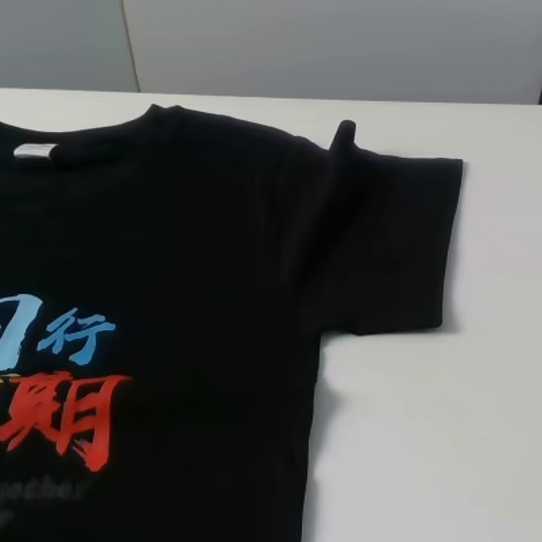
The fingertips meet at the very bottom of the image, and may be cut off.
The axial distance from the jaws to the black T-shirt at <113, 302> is 36.9 centimeters.
